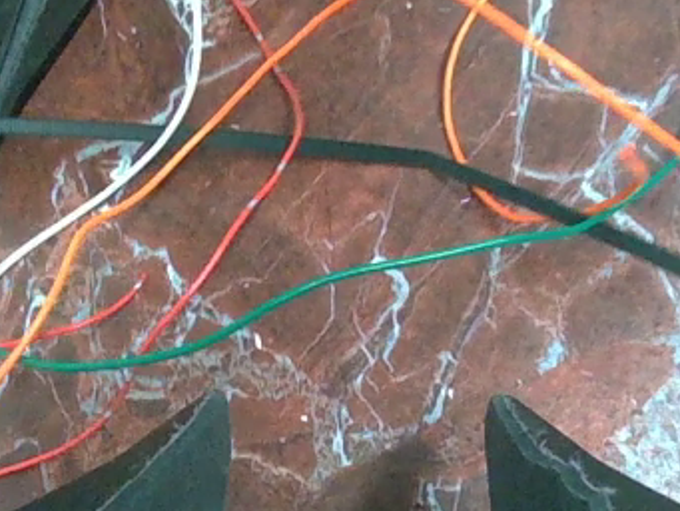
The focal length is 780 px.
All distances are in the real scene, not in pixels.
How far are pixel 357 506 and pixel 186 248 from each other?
3.21 inches

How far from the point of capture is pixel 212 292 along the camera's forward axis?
204 mm

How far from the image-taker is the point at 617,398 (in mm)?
181

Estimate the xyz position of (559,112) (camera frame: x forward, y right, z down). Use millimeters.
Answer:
(215, 60, -39)

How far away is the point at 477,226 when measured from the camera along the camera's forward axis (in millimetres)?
203

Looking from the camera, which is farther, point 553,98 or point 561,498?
point 553,98

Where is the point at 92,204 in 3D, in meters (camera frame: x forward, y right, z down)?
(0.218, -0.068, -0.014)

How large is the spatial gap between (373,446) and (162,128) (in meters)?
0.11

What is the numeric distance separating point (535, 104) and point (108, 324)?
0.13 m

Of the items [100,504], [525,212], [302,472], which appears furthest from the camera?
[525,212]

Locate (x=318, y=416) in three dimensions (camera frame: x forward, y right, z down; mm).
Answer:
(187, -5, 39)

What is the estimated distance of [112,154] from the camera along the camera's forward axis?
225 mm

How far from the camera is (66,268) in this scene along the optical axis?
21.1 centimetres

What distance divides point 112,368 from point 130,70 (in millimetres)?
91

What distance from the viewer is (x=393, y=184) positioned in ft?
0.69

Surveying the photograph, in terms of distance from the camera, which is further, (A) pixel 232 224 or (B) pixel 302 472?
(A) pixel 232 224

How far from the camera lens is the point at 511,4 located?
232 millimetres

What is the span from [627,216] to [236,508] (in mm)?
122

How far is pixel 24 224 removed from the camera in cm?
21.8

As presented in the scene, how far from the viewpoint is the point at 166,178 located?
0.22 m

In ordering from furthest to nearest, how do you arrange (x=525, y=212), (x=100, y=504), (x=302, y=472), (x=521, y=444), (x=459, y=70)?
(x=459, y=70) > (x=525, y=212) > (x=302, y=472) > (x=521, y=444) > (x=100, y=504)

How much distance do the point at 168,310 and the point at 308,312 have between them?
0.120 ft
